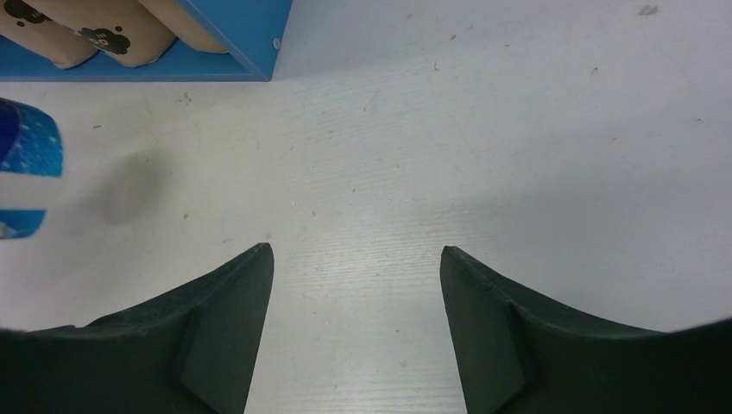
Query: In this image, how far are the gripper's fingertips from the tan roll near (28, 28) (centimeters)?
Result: 44.9cm
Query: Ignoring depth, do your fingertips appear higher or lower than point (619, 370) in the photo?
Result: higher
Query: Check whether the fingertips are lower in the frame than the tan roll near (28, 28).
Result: yes
